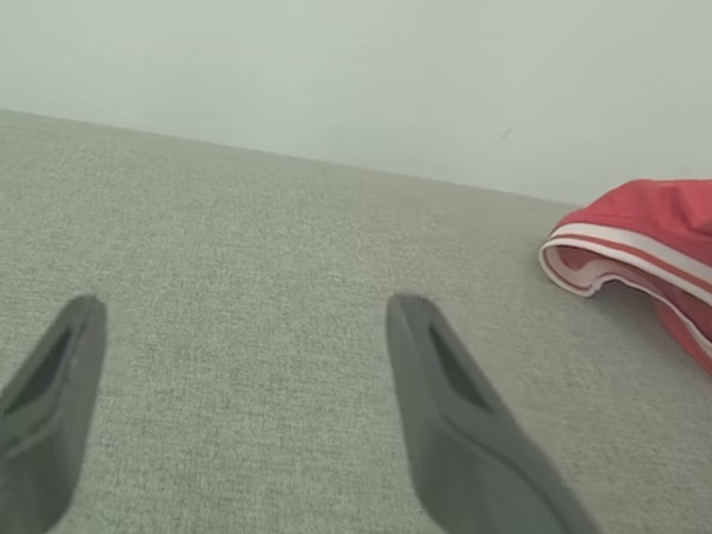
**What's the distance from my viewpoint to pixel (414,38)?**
25.1 in

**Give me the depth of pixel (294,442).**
9.6 in

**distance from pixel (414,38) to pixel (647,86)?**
8.8 in

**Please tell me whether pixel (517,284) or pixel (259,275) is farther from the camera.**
pixel (517,284)

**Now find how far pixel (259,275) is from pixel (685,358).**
8.1 in

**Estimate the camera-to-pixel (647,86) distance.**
27.2 in

